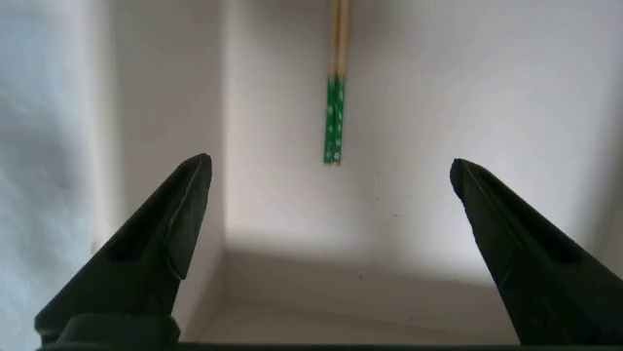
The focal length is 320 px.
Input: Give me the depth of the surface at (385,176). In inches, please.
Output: Relative to the camera, the surface at (385,176) sits at a depth of 10.9 in.
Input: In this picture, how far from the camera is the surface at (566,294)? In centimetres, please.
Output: The surface at (566,294) is at a depth of 7.2 cm.
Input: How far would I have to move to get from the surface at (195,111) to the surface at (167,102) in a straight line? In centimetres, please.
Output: Between the surface at (195,111) and the surface at (167,102), the distance is 3.0 cm.
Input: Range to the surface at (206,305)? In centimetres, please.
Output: The z-distance from the camera to the surface at (206,305) is 28.7 cm.
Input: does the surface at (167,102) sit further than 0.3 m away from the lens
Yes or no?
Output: No.
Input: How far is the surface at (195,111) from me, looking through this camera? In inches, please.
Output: The surface at (195,111) sits 9.2 in from the camera.
